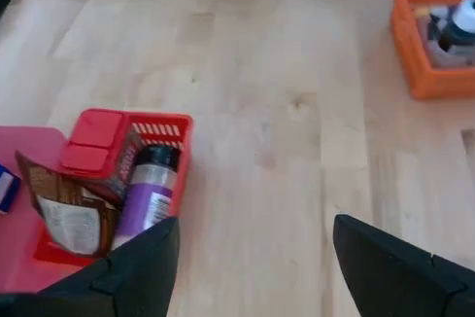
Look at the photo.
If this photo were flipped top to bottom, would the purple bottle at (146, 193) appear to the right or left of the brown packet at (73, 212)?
right
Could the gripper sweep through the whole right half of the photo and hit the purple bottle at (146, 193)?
no
